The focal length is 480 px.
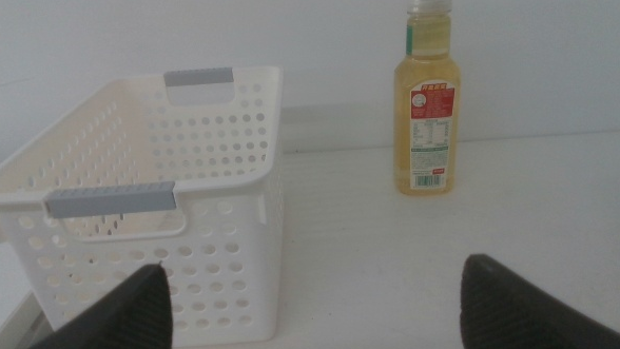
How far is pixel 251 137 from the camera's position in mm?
538

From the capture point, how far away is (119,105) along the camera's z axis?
50.7 cm

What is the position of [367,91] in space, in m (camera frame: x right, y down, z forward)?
(0.074, -0.107, 0.614)

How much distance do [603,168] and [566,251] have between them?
0.604ft

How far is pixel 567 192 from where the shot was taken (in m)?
0.50

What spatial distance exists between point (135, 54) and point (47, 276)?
36.2 centimetres

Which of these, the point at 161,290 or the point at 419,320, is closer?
the point at 161,290

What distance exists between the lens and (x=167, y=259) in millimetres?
305

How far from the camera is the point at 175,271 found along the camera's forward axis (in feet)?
1.02

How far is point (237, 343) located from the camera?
1.156ft

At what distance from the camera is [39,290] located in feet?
1.01

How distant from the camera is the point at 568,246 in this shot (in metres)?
0.42

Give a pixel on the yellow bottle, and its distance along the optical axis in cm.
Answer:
(426,98), 44.6 cm

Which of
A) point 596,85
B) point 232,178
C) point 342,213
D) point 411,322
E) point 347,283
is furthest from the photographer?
point 596,85

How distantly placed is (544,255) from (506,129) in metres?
0.27

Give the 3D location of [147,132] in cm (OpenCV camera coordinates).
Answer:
(-18.2, -4.7, 53.3)

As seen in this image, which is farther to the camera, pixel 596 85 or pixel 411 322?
pixel 596 85

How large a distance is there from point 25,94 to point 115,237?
43.4cm

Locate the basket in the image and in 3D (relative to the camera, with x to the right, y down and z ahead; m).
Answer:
(132, 210), at (-0.102, 0.021, 0.275)
